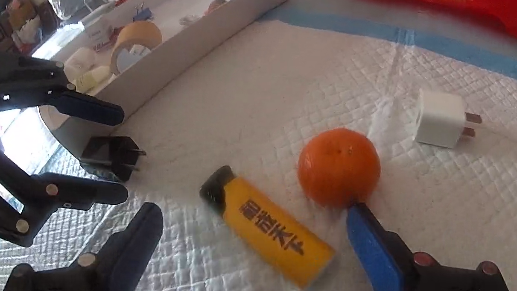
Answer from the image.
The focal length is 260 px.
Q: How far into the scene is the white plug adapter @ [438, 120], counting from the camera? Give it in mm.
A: Roughly 119 mm
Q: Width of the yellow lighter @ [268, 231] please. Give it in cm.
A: Roughly 2.3 cm
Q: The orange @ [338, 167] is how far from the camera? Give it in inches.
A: Roughly 4.4 in
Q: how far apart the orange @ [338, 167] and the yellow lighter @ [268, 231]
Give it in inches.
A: Roughly 1.7 in
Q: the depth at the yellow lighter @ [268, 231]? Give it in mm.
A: Roughly 116 mm
